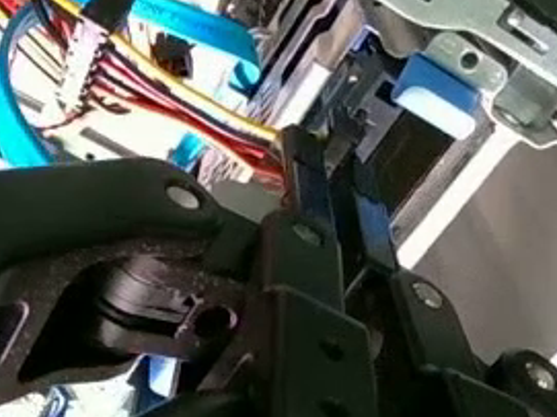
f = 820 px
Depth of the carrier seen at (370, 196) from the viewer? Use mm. Looks like 151 mm.
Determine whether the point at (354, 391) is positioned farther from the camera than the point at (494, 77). No
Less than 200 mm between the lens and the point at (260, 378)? Yes
